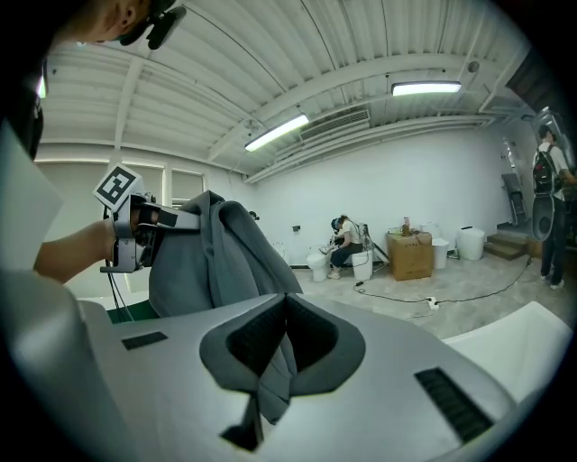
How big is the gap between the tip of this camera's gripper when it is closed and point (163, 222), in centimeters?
18.1

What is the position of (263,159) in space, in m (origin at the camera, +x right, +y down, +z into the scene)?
(-0.644, -1.707, 3.058)

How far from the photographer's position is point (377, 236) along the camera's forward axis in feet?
8.00

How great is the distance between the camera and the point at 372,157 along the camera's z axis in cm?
232.6

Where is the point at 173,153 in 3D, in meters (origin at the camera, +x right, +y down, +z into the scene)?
(-2.096, -1.360, 1.806)

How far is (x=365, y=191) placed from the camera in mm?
2481

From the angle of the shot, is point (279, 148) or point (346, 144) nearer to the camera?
point (346, 144)

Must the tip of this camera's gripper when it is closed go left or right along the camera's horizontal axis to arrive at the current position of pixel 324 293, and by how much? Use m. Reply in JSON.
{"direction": "right", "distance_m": 0.519}

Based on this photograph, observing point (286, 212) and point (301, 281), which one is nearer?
point (301, 281)

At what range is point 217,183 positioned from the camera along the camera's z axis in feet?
9.11

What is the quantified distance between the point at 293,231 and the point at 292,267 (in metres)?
0.93

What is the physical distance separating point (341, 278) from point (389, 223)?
1.42 metres

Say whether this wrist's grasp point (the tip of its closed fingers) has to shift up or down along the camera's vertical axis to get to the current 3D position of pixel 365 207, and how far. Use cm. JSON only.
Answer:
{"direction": "up", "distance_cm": 50.3}

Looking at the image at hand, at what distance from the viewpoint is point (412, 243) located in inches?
60.30

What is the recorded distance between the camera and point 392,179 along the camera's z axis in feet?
7.20

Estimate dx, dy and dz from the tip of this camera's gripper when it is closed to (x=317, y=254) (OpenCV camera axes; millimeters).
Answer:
(548, 428, 2502)

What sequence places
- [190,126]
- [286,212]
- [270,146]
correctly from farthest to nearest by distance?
[286,212]
[270,146]
[190,126]

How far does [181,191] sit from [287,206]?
2.37 m

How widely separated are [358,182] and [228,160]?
287.2cm

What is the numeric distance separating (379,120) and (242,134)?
8.706 feet

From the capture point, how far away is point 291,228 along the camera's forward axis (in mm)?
3375

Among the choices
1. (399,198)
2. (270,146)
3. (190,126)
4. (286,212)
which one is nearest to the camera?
(190,126)

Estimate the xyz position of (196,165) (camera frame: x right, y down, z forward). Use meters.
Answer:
(-1.977, -1.344, 2.370)

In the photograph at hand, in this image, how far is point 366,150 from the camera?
7.767 feet

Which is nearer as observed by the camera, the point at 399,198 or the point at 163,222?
the point at 163,222

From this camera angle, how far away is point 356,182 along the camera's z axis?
2.55 m

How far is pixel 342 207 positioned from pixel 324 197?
0.46 meters
